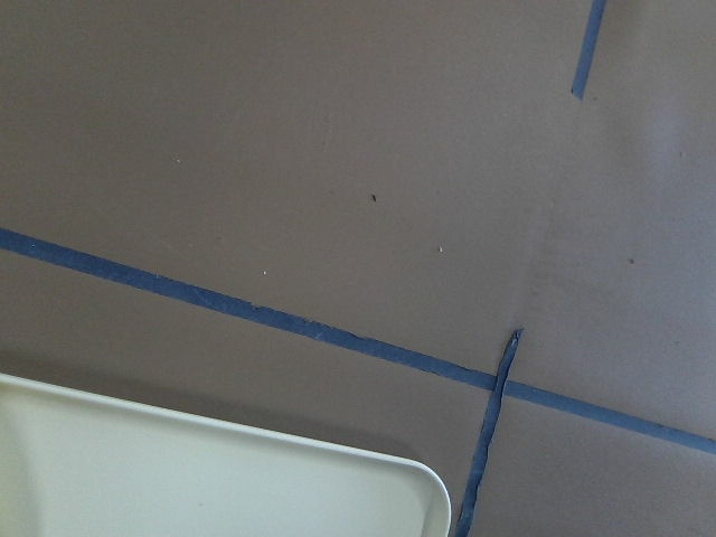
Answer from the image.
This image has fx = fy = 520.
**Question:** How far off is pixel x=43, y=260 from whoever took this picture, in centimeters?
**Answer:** 26.7 centimeters.

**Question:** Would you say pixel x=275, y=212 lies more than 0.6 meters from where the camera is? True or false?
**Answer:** False.

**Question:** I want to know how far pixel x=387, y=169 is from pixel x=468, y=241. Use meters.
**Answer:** 0.070 meters.

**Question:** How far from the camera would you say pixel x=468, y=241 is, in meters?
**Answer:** 0.335 meters.

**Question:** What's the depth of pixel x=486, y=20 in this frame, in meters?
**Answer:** 0.342 meters.

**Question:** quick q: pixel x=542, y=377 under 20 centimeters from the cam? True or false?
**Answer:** False.

